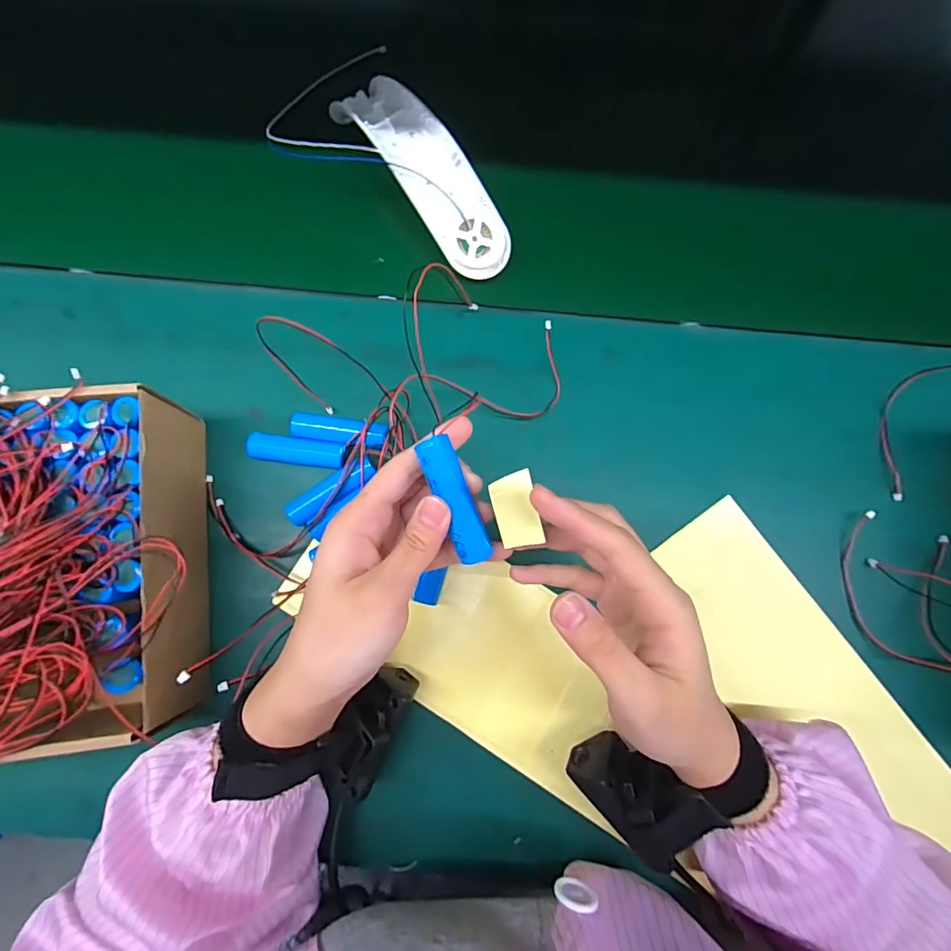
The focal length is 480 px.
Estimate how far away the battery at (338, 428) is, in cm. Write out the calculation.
Edge pixels: (290, 423), (385, 435)
True span ≈ 7.0 cm
Apparent span = sqrt((385 - 290)^2 + (435 - 423)^2) = 96 px
Distance from the camera = focal length * true span / apparent span = 480 * 7.0 / 96 = 35.0 cm
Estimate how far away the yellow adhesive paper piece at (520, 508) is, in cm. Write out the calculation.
Edge pixels: (508, 474), (526, 549)
True span ≈ 3.7 cm
Apparent span = sqrt((526 - 508)^2 + (549 - 474)^2) = 77 px
Distance from the camera = focal length * true span / apparent span = 480 * 3.7 / 77 = 23.1 cm
